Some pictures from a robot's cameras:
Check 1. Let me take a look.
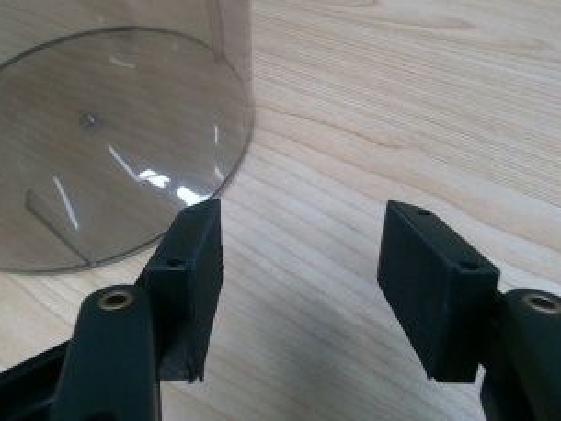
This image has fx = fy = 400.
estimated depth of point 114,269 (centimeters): 13.4
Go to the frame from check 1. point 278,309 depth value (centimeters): 12.6
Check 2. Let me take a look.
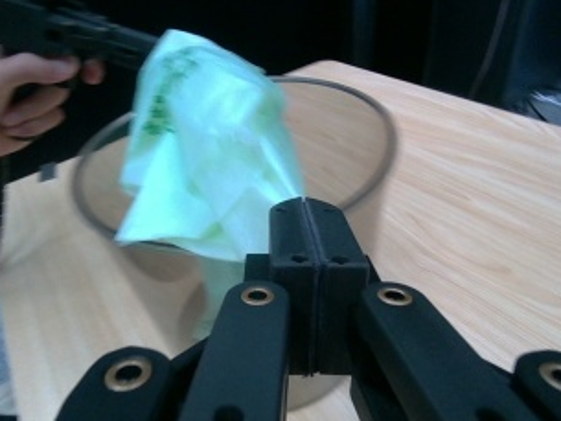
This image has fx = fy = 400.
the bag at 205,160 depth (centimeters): 13.8
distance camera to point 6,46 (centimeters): 25.6
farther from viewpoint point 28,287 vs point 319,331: point 28,287
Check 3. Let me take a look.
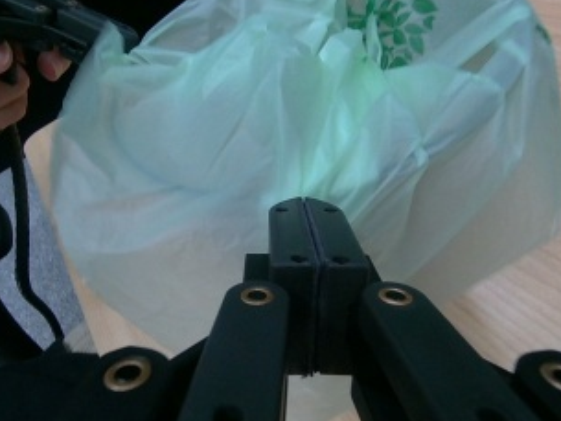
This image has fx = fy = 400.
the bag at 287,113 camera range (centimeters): 15.3
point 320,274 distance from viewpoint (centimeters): 8.1
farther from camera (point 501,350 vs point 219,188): point 501,350
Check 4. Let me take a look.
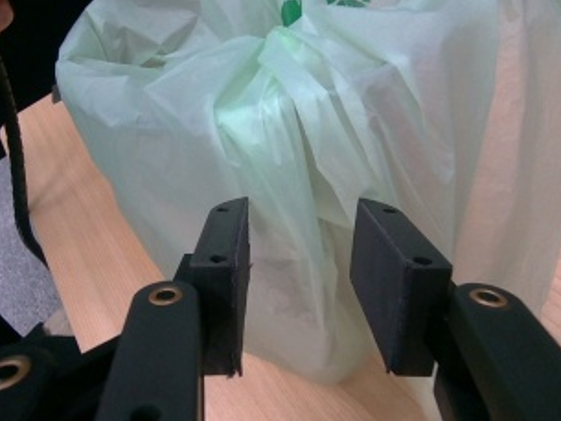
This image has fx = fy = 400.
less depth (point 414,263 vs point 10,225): point 414,263
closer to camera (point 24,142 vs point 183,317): point 183,317
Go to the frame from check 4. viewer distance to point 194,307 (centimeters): 6.7
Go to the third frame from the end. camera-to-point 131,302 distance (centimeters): 33.2
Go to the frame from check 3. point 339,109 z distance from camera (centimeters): 15.6
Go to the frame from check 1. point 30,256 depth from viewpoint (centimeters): 13.6
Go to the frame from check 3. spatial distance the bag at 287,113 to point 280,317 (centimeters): 10.1
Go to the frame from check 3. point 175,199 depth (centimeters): 16.1
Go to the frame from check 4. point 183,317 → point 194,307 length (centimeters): 0.3
